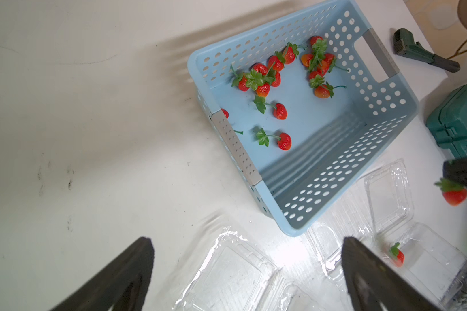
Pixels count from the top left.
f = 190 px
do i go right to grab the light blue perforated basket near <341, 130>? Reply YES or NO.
YES
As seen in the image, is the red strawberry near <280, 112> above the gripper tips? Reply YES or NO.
YES.
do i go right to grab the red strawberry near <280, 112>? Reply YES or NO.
YES
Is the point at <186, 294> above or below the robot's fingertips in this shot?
In the shot, the point at <186, 294> is below the robot's fingertips.
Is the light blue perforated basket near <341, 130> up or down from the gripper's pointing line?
You'd move down.
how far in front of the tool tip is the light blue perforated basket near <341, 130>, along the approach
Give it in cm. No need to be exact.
I'd say 25 cm.
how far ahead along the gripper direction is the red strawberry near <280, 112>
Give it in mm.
Approx. 222 mm.
